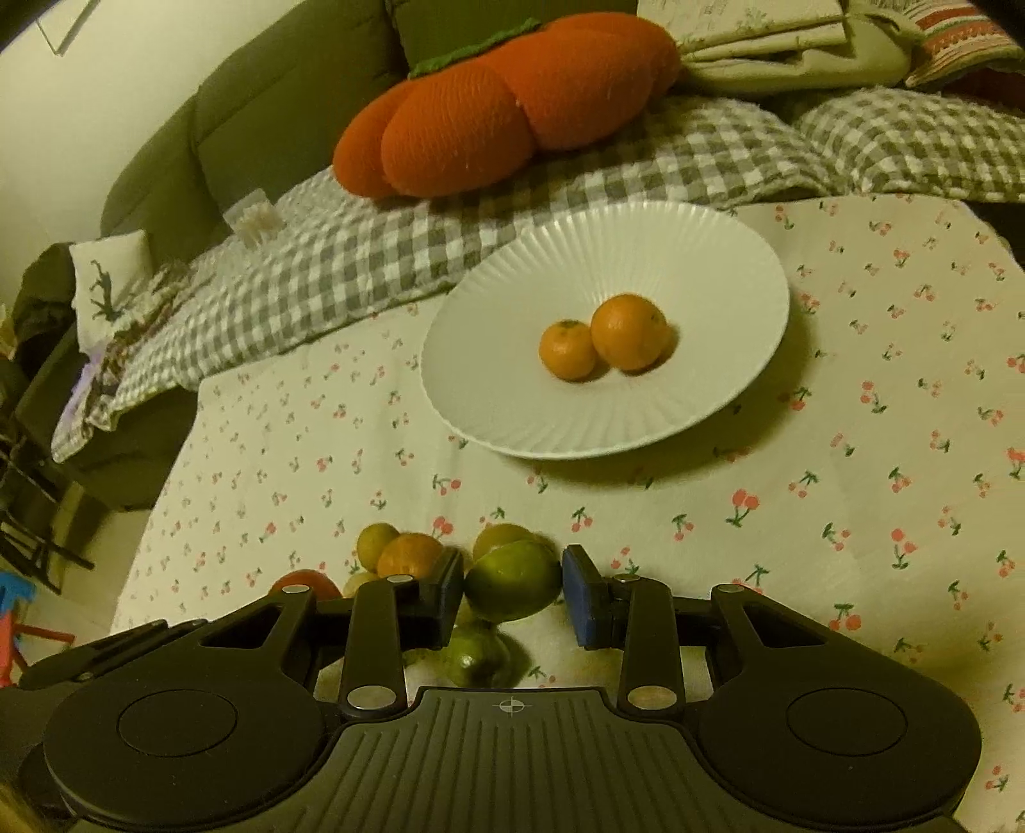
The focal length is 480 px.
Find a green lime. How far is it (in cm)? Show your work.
Position in the image: (512, 581)
Endpoints: (503, 545), (523, 618)
Apparent size = √((523 − 503)² + (618 − 545)²) = 76 px
True size ≈ 2.2 cm
Depth = focal length × true size ÷ apparent size = 480 × 2.2 ÷ 76 = 13.9 cm
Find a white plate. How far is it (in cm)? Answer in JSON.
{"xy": [737, 257], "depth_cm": 23.9}
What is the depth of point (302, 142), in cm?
76.3
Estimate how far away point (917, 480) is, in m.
0.159
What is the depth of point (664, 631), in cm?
7.5
